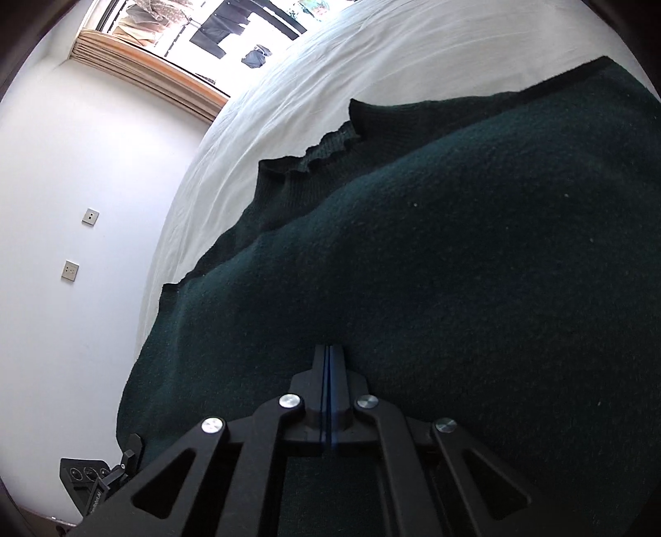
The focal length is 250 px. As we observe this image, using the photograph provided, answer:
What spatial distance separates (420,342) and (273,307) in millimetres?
83

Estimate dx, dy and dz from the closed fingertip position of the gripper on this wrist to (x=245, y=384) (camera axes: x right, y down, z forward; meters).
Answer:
(-0.052, 0.022, 0.006)

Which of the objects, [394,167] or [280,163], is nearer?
[394,167]

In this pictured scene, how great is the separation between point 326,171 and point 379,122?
0.052 m

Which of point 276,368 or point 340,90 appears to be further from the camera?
point 340,90

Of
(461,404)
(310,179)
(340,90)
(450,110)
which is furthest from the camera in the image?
(340,90)

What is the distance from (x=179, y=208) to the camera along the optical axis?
550 millimetres

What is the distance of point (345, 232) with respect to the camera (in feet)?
0.381

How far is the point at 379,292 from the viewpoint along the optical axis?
0.104 meters

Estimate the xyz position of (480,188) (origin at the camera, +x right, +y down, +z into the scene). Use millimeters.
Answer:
(58, -38, 82)

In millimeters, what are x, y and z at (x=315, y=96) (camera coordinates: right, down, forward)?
(-21, -244, 260)

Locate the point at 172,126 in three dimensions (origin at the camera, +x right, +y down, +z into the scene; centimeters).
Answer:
(-130.6, -130.8, 146.4)

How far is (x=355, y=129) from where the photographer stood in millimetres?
153

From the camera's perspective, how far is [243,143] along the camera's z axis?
0.378 metres

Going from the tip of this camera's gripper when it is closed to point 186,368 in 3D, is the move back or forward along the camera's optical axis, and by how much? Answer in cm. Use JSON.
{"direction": "forward", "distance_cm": 4.4}

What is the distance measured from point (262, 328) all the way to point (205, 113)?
245.2cm

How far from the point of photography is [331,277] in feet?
0.387

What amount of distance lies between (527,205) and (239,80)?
11.454 feet

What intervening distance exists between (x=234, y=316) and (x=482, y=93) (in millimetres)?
226

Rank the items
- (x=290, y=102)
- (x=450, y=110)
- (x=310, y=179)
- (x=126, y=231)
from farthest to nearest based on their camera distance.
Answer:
(x=126, y=231) > (x=290, y=102) > (x=310, y=179) > (x=450, y=110)

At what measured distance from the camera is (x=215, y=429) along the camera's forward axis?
0.206 ft

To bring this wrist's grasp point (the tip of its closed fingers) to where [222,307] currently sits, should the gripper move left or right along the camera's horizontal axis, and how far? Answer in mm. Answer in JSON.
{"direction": "left", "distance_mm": 77}

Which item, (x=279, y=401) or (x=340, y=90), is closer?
(x=279, y=401)

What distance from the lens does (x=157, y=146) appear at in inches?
52.27

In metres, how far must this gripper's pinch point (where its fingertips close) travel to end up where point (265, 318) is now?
0.044

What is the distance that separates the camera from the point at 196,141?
1685 millimetres

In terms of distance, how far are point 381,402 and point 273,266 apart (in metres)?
0.099
